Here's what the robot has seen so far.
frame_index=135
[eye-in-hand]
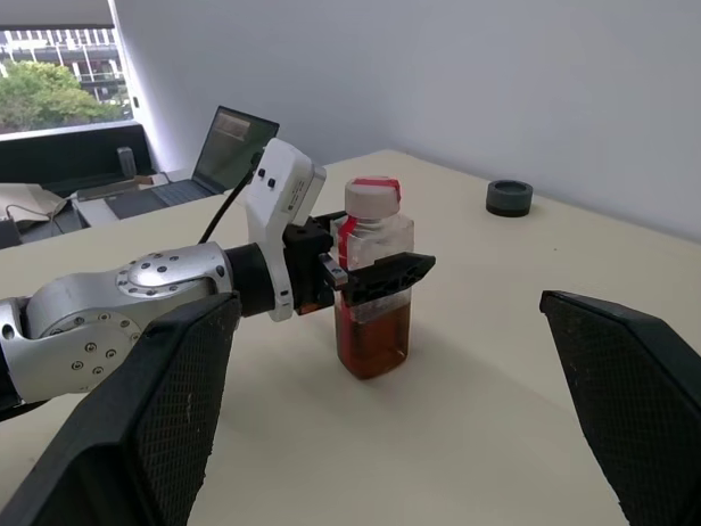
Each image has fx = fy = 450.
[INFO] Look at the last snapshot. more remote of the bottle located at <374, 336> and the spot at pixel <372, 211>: bottle located at <374, 336>
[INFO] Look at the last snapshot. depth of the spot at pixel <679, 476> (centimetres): 6.1
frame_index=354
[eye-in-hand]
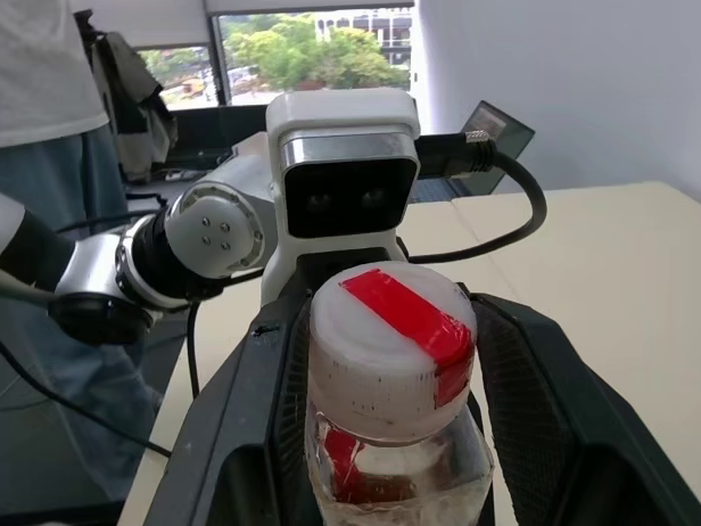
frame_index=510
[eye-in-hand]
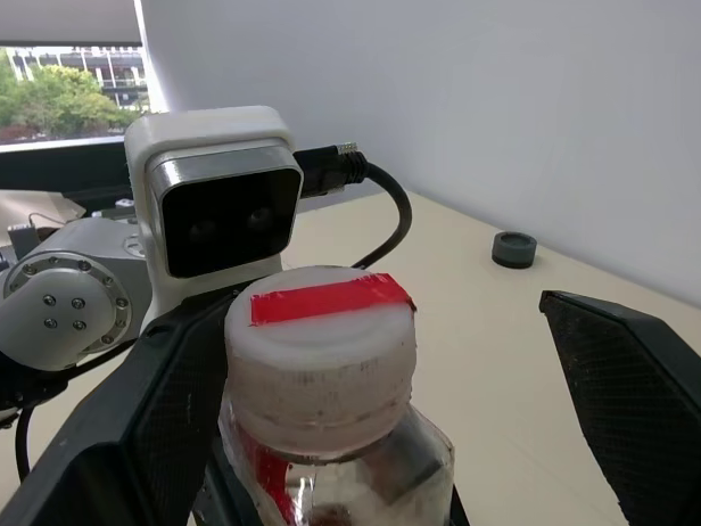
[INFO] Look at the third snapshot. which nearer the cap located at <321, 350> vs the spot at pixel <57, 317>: cap located at <321, 350>
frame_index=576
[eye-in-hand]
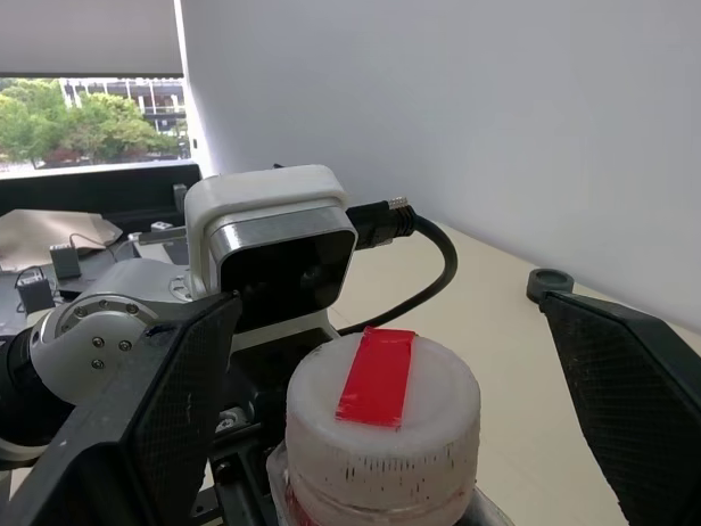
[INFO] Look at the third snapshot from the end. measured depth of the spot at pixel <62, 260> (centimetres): 27.4
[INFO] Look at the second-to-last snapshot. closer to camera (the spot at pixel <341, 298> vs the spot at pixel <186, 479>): spot at pixel <186, 479>
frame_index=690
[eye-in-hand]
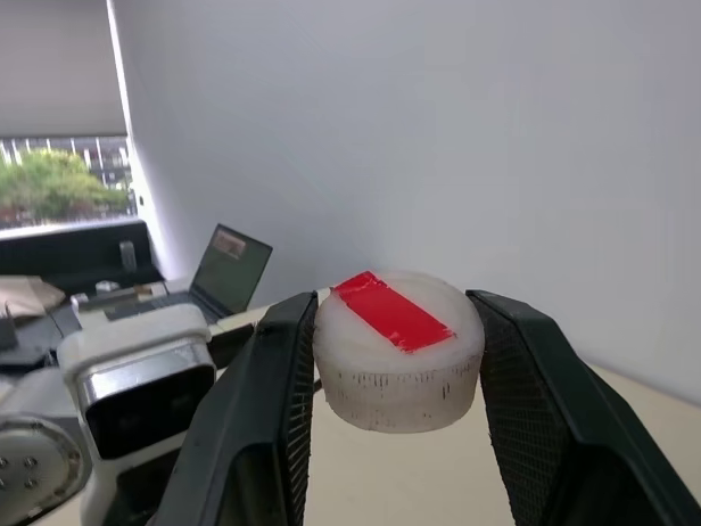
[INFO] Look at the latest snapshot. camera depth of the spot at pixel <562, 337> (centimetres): 7.4
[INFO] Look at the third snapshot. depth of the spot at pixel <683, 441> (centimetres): 6.1
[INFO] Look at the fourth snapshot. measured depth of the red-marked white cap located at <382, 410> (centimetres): 7.8
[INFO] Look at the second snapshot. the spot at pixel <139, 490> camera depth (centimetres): 33.7
